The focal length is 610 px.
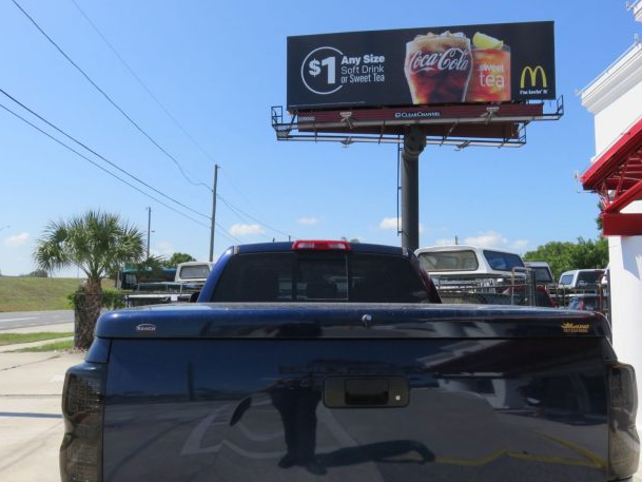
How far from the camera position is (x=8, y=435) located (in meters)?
7.65

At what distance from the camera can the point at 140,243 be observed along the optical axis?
18470mm

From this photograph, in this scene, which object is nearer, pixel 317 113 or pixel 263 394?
pixel 263 394

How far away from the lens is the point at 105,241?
17.8 meters

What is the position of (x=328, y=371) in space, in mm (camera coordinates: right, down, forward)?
(25, 445, 2060)

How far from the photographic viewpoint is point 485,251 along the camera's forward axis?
45.9ft

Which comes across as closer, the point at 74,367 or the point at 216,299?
the point at 74,367

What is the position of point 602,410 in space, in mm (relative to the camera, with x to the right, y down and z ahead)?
(998, 602, 2127)

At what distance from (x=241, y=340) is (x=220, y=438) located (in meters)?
0.33

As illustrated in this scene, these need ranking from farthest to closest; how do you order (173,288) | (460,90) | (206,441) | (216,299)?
(460,90)
(173,288)
(216,299)
(206,441)

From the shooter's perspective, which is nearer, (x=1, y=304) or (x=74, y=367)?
(x=74, y=367)

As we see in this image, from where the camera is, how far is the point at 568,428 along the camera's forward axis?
2.09 metres

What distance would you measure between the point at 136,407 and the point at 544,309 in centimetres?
153

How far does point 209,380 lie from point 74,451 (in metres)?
0.51

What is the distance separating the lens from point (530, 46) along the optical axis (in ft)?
87.1

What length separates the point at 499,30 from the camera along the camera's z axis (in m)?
26.7

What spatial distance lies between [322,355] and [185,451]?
55 centimetres

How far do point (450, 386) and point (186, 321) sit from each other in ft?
3.07

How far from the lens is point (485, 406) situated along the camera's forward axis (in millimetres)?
2086

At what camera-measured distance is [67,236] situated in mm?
17802

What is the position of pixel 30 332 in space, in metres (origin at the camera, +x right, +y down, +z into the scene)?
(-12.41, 3.92, 26.06)

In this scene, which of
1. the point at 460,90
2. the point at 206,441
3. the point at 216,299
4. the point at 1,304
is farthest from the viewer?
the point at 1,304

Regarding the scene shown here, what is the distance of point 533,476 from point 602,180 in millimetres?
5927
